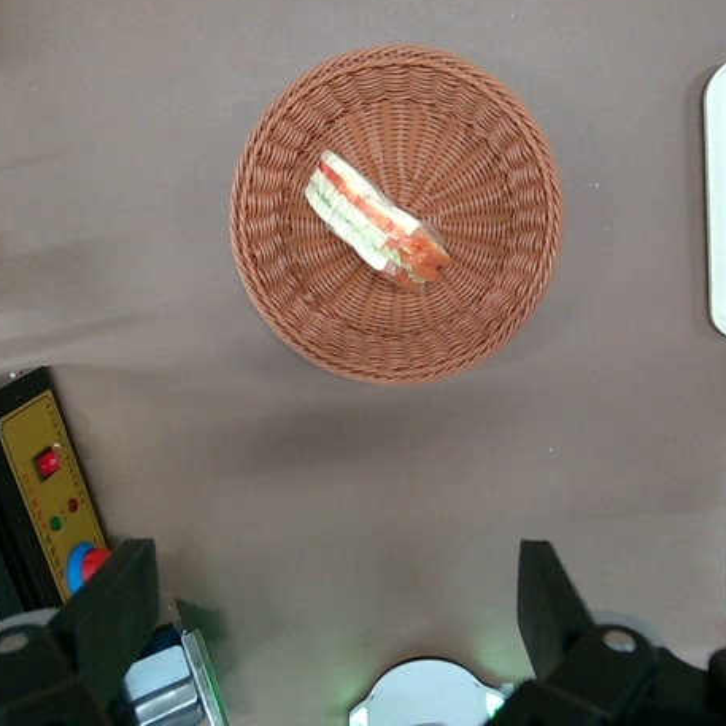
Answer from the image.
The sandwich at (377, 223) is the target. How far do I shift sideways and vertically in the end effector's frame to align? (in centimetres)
You'd move 0.5 centimetres right and 9.9 centimetres up.
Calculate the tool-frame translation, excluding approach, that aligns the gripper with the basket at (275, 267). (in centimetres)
Move 9.2 centimetres left and 6.2 centimetres up.
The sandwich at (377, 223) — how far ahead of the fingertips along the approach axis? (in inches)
13.8 inches along the approach axis.
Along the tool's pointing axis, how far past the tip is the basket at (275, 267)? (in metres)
Close to 0.432 metres.
